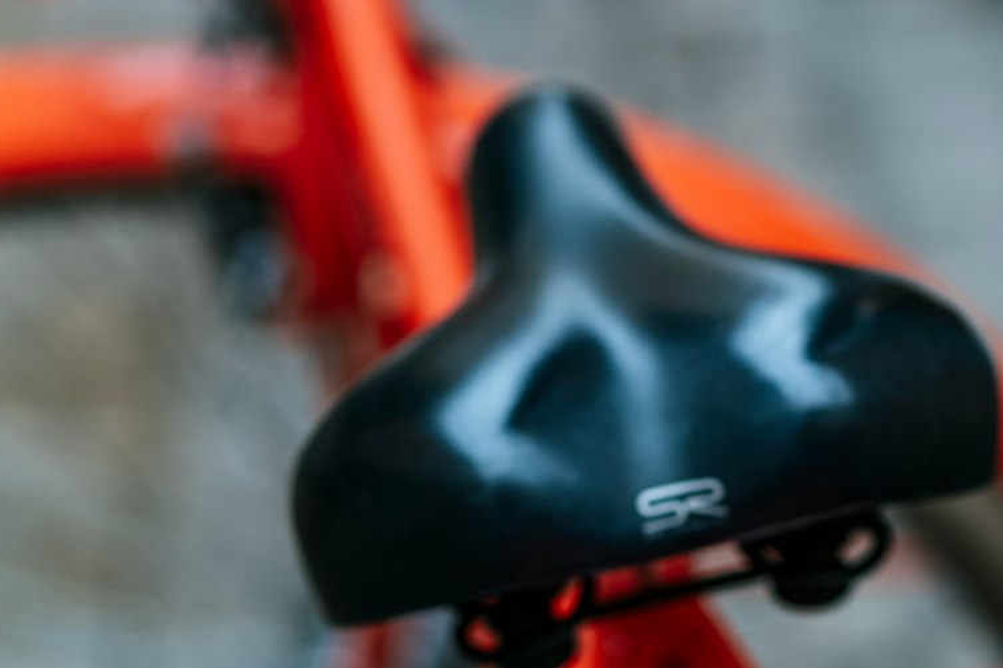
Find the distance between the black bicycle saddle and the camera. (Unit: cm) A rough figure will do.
87 cm
